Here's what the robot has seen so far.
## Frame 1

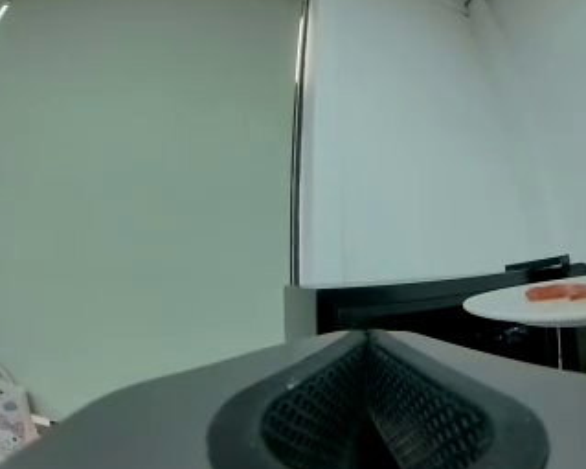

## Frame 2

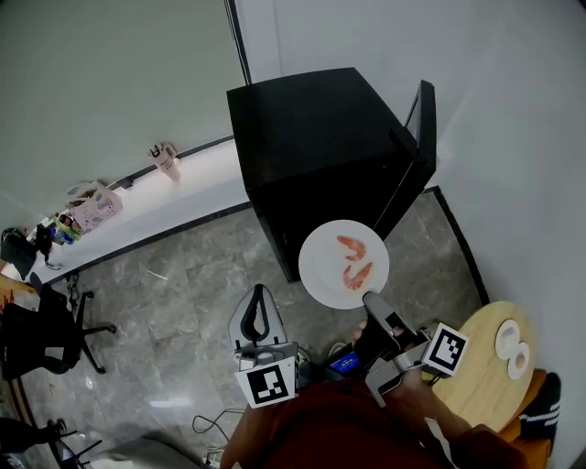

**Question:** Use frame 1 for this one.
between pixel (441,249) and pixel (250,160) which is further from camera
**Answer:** pixel (250,160)

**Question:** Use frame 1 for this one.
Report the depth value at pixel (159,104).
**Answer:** 106.6 cm

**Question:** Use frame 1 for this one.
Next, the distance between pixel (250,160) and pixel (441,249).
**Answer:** 82.6 cm

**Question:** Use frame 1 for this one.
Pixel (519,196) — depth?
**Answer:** 105.9 cm

